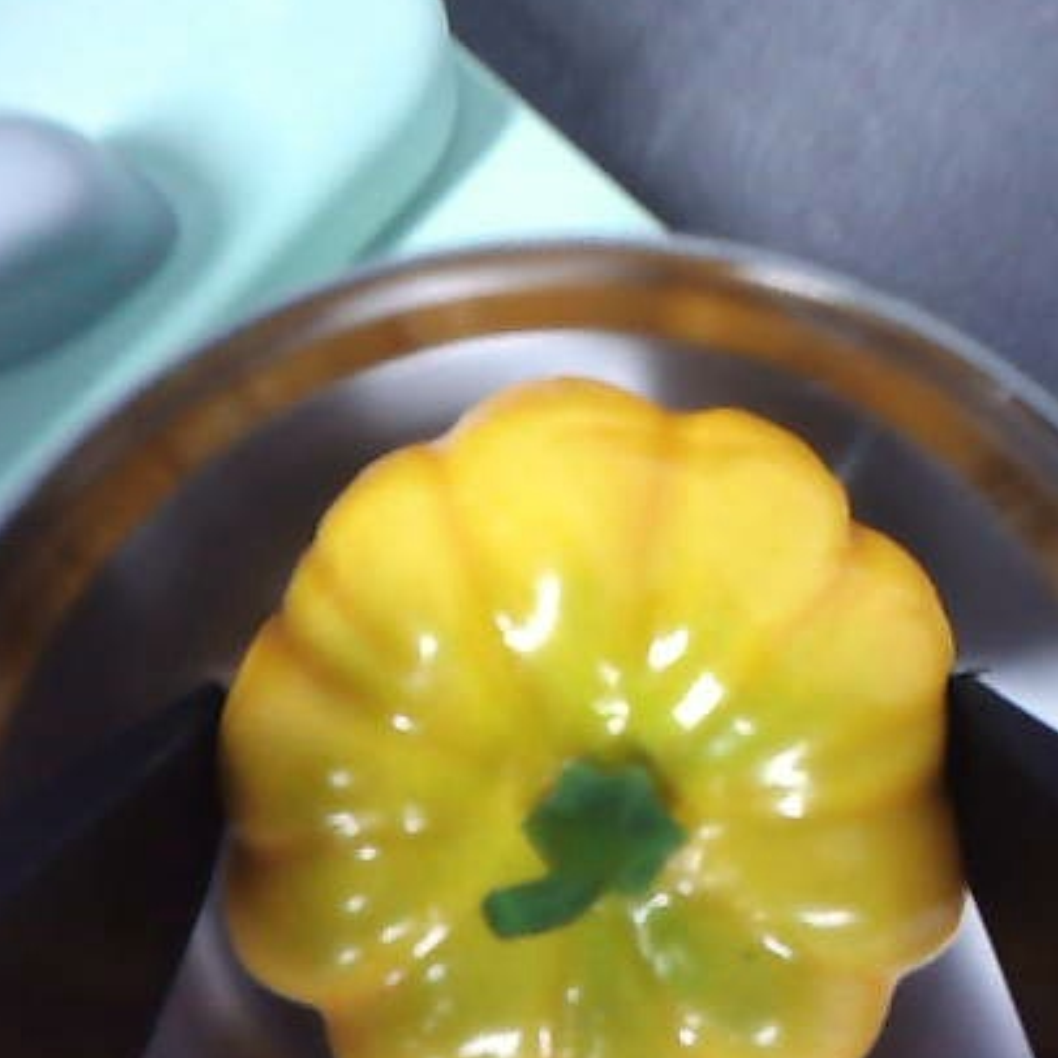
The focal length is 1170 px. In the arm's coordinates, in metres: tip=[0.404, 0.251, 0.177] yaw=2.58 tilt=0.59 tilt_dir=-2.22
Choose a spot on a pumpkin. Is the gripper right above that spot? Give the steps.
Pumpkin: pixel (605, 824)
Going straight down, the gripper lands at: (593, 721)
Gap right in the image ≈ 0.000 m
Gap up in the image ≈ -0.009 m
Image right, in the arm's axes = (cos(yaw), sin(yaw)) = (cos(2.58), sin(2.58)) = (-0.846, 0.533)
Image up, in the arm's axes = (-sin(yaw), cos(yaw)) = (-0.533, -0.846)
Move = gap right · image right + gap up · image up = 0.000 · (-0.846, 0.533) + (-0.009) · (-0.533, -0.846) = (0.005, 0.008) m
New position = tip + move = (0.404, 0.251) + (0.005, 0.008) = (0.409, 0.259) m
Length of the move = √(0.005² + 0.008²) = 0.009 m
Lined up (within 0.02 m)? 0.009 < 0.02, so yes
